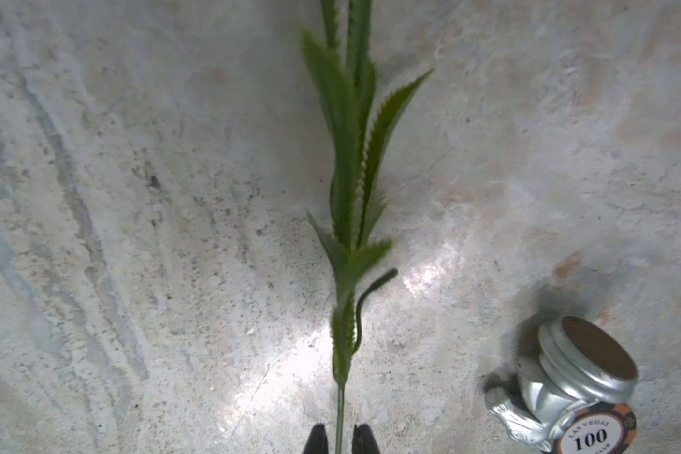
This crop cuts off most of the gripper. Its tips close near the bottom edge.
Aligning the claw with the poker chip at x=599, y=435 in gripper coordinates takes 11.5 cm to the right and 4.1 cm down.
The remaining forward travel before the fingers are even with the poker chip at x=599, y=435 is 3.4 cm.
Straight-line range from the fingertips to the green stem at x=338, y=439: 4.7 cm.
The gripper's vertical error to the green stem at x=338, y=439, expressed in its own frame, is 3.7 cm down.
